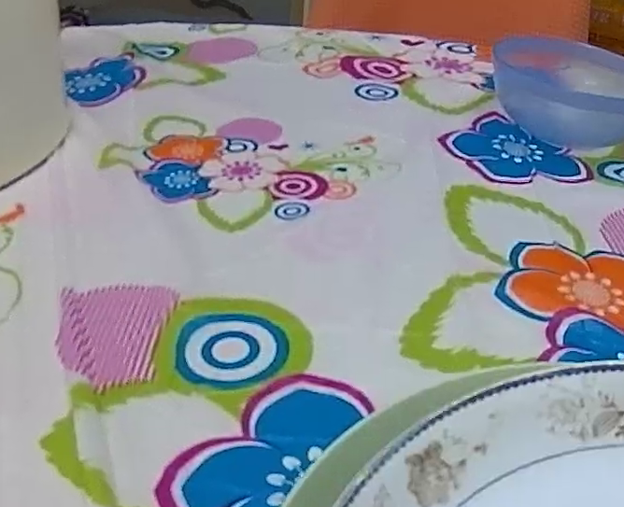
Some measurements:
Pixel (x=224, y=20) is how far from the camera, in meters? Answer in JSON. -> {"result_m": 1.500}
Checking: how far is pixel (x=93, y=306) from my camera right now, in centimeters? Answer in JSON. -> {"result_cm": 25.2}
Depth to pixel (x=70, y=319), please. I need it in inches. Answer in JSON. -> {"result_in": 9.7}
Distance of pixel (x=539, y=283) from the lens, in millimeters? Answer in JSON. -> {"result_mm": 265}
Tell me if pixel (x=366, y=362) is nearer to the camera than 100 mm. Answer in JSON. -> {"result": false}
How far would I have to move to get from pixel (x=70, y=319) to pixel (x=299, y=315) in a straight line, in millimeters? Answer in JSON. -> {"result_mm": 86}
